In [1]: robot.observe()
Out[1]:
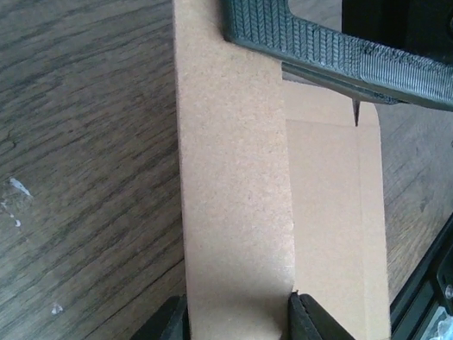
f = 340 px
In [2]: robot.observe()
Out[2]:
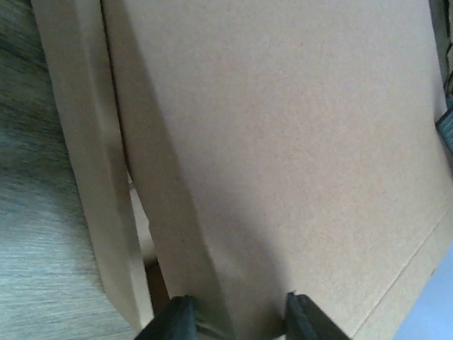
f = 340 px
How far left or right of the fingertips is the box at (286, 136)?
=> right: 1.4 centimetres
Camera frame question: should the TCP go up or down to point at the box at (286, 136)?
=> up
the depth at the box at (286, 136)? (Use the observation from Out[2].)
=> 9.8 centimetres
